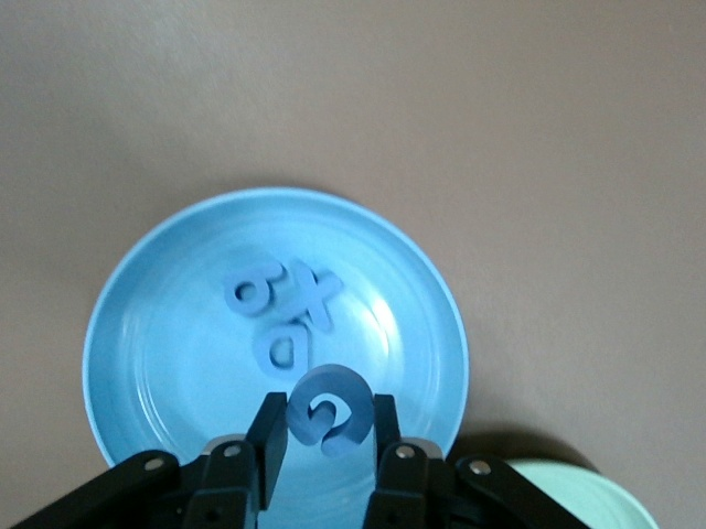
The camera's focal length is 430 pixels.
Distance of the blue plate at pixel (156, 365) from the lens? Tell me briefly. Looking through the camera, the blue plate at pixel (156, 365) is about 23.2cm away.
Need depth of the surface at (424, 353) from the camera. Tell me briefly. From where the picture was taken, the surface at (424, 353) is about 24.0cm away.
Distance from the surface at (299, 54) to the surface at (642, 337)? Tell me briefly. The segment joining the surface at (642, 337) and the surface at (299, 54) has a length of 26.4cm.
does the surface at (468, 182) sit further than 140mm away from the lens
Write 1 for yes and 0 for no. 1
